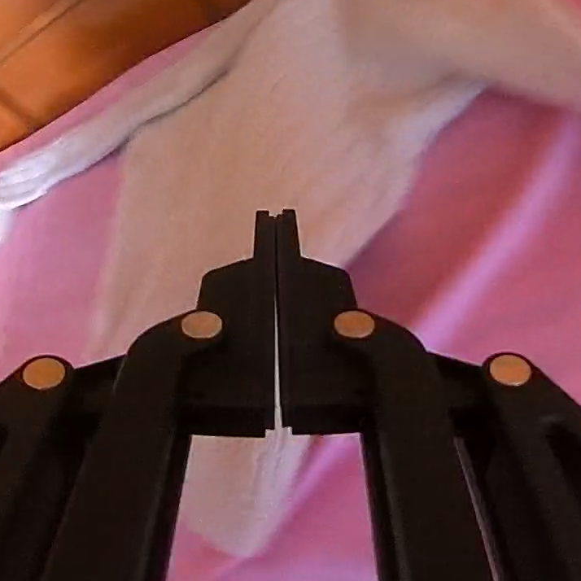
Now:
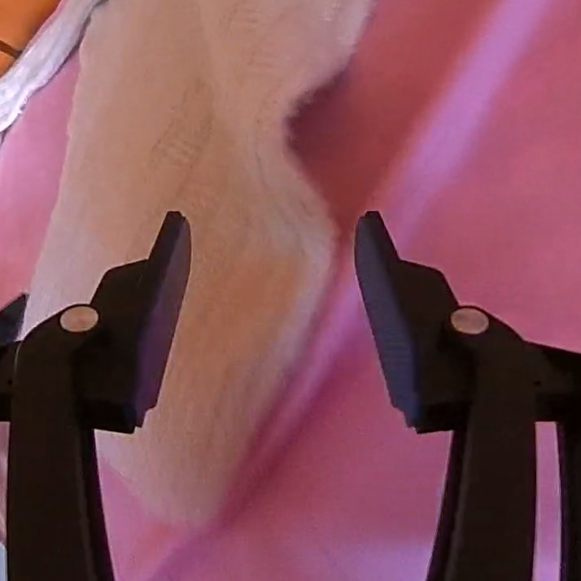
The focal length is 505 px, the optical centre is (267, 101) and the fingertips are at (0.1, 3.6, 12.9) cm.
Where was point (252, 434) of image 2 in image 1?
[286, 494]
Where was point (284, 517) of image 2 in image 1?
[307, 550]
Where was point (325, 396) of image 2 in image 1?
[332, 476]
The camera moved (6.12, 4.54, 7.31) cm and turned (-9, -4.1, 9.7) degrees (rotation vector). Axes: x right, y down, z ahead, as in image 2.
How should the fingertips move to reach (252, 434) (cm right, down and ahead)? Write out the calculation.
Same point in image 1: (286, 494)
Lens distortion: too large to triangulate
Depth by eye ~ 16.6 cm
Right of the camera ~ -0.6 cm
Down from the camera ~ 13.1 cm
From the fingertips = (right, down, depth) - fingertips = (-0.6, 13.1, 16.6) - (0.1, 3.6, 12.9) = (-0.7, 9.5, 3.7) cm
Would the fingertips close on that exact spot? no
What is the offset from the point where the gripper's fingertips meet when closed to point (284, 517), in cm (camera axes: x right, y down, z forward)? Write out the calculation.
Same point in image 1: (307, 550)
Lens distortion: too large to triangulate
Depth by eye ~ 14.3 cm
Right of the camera ~ 0.7 cm
Down from the camera ~ 15.8 cm
From the fingertips = (right, down, depth) - fingertips = (0.7, 15.8, 14.3) - (0.1, 3.6, 12.9) = (0.6, 12.2, 1.4) cm
Would the fingertips close on that exact spot? no
